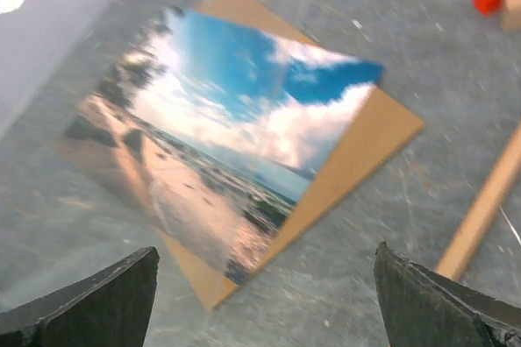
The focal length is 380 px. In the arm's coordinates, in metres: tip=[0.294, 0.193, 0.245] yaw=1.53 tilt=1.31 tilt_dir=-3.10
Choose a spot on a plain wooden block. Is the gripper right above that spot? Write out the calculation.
Plain wooden block: at (512, 17)
Going straight down, the gripper lands at: (345, 324)
Offset right in the image ≈ 0.202 m
Offset up in the image ≈ 0.298 m
Image right, in the arm's axes = (cos(yaw), sin(yaw)) = (cos(1.53), sin(1.53)) = (0.041, 0.999)
Image up, in the arm's axes = (-sin(yaw), cos(yaw)) = (-0.999, 0.041)
Move = offset right * image right + offset up * image up = 0.202 * (0.041, 0.999) + 0.298 * (-0.999, 0.041) = (-0.289, 0.214) m
Goal = tip + move = (0.294, 0.193) + (-0.289, 0.214) = (0.005, 0.407) m
Distance to move = sqrt((-0.289)^2 + 0.214^2) = 0.360 m
Lined up (within 0.02 m)? 0.360 >= 0.02, so no
